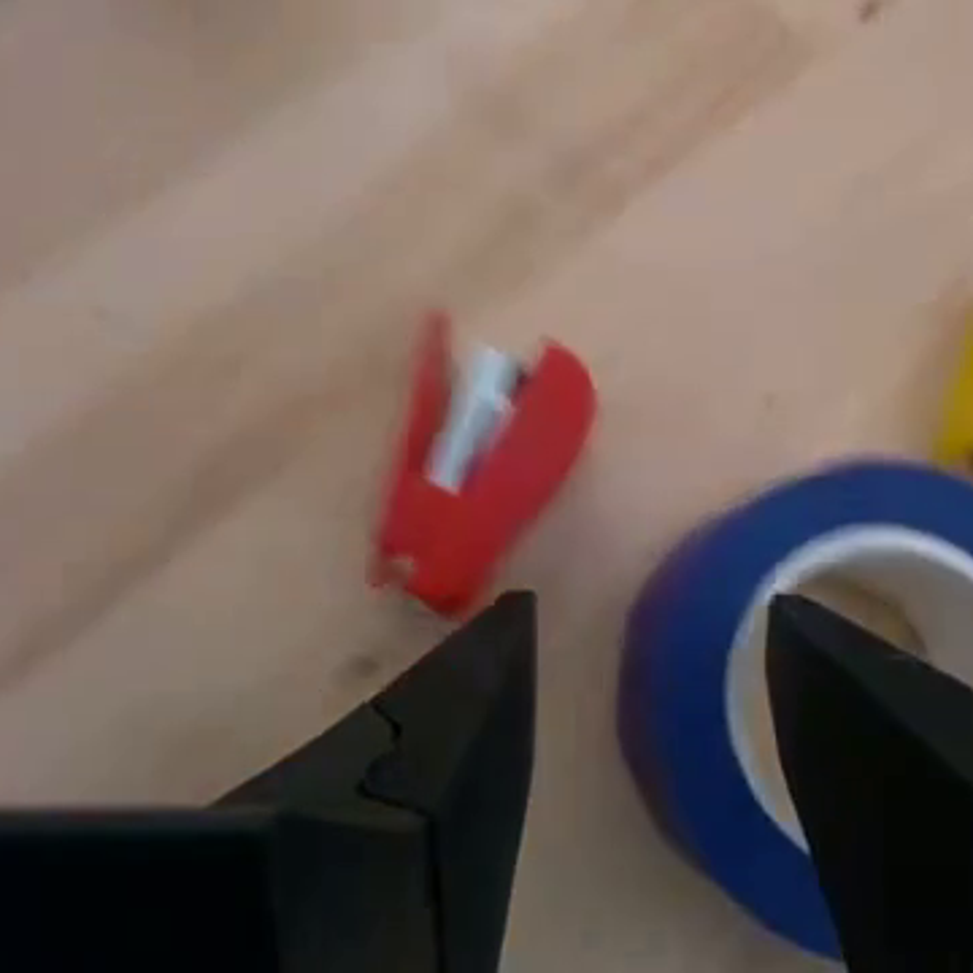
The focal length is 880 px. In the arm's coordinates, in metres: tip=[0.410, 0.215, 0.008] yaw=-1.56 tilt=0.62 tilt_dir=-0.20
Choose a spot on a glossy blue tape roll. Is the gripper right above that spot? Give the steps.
Glossy blue tape roll: at (695, 671)
Spot straight below the gripper: (660, 636)
Offset right in the picture: about 0.003 m
Offset up in the picture: about -0.004 m
Picture right, in the arm's axes = (cos(yaw), sin(yaw)) = (cos(-1.56), sin(-1.56)) = (0.011, -1.000)
Picture up, in the arm's axes = (-sin(yaw), cos(yaw)) = (1.000, 0.011)
Move = offset right * picture right + offset up * picture up = 0.003 * (0.011, -1.000) + (-0.004) * (1.000, 0.011) = (-0.004, -0.003) m
Goal = tip + move = (0.410, 0.215) + (-0.004, -0.003) = (0.406, 0.212) m
Distance to move = sqrt((-0.004)^2 + (-0.003)^2) = 0.005 m
Lined up (within 0.02 m)? 0.005 < 0.02, so yes
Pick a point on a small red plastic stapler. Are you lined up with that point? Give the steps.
Small red plastic stapler: at (479, 466)
Spot straight below the gripper: (660, 636)
Offset right in the picture: about -0.023 m
Offset up in the picture: about 0.021 m
Picture right, in the arm's axes = (cos(yaw), sin(yaw)) = (cos(-1.56), sin(-1.56)) = (0.011, -1.000)
Picture up, in the arm's axes = (-sin(yaw), cos(yaw)) = (1.000, 0.011)
Move = offset right * picture right + offset up * picture up = -0.023 * (0.011, -1.000) + 0.021 * (1.000, 0.011) = (0.021, 0.023) m
Goal = tip + move = (0.410, 0.215) + (0.021, 0.023) = (0.431, 0.238) m
Distance to move = sqrt(0.021^2 + 0.023^2) = 0.031 m
Lined up (within 0.02 m)? 0.031 >= 0.02, so no
